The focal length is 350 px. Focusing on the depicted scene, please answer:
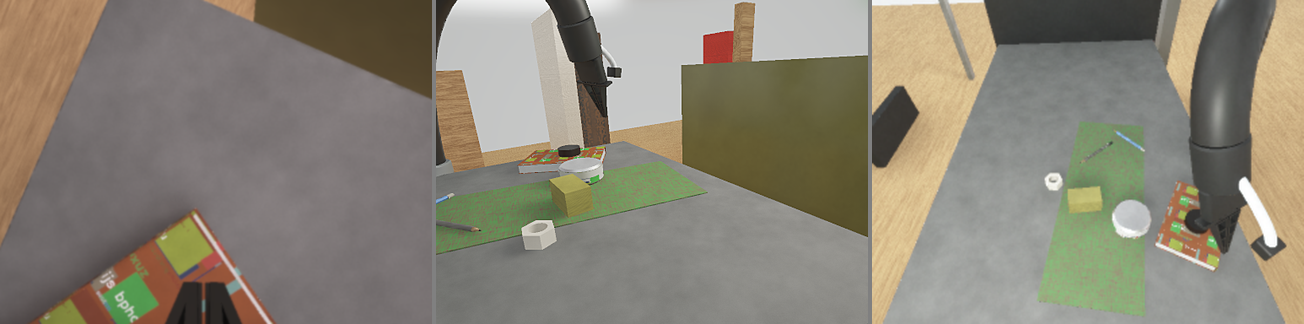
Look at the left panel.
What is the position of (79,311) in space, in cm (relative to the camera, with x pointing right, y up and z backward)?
(-7.1, -7.7, -17.9)

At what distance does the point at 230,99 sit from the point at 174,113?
0.032m

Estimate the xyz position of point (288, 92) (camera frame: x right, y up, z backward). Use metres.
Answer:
(0.038, 0.037, -0.188)

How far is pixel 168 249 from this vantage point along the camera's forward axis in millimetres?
174

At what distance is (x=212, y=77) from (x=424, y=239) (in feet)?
0.450

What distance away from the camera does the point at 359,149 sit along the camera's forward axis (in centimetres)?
18.6

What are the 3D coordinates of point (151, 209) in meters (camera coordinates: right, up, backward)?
(-0.036, -0.026, -0.195)

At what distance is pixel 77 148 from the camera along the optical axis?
0.197 metres

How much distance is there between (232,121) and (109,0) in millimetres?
96

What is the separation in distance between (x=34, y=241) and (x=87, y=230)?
33 mm

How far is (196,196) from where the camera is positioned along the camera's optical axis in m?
0.193

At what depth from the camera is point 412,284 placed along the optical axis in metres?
0.186

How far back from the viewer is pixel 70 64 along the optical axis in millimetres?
1110

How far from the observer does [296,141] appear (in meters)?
0.189

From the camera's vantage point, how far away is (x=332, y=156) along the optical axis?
0.187m

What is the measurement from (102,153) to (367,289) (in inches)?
6.30

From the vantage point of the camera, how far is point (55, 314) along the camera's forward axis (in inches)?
7.07
